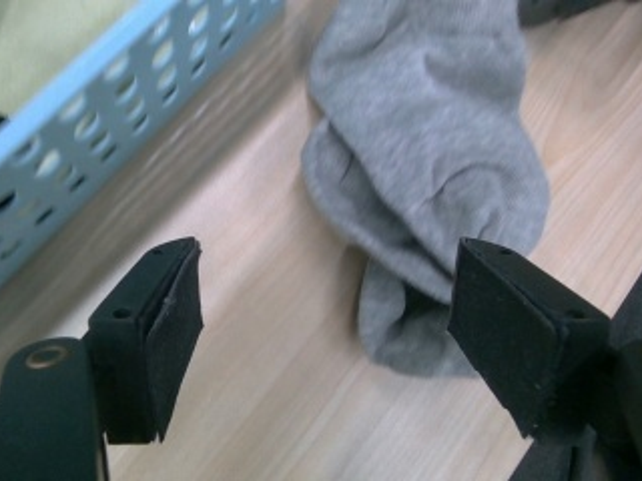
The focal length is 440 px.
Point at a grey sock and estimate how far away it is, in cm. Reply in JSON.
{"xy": [420, 159], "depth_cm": 16.1}
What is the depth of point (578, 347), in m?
0.07
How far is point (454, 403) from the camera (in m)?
0.19
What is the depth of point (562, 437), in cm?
7.1
